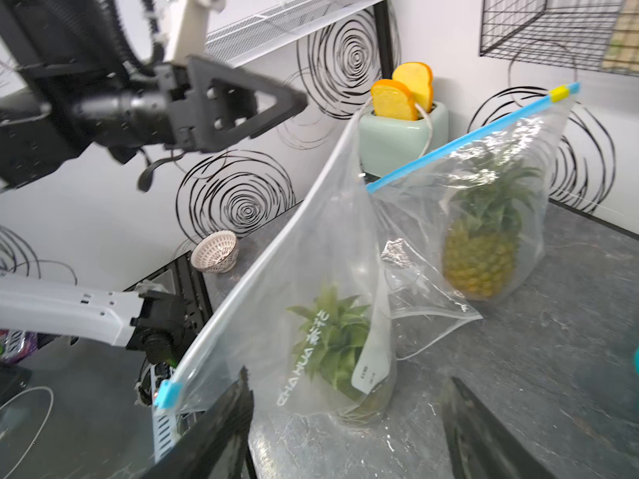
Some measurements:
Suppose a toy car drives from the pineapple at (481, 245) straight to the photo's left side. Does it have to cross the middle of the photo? yes
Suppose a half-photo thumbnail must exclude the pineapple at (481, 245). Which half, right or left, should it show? left
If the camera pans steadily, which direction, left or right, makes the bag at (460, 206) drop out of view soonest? left
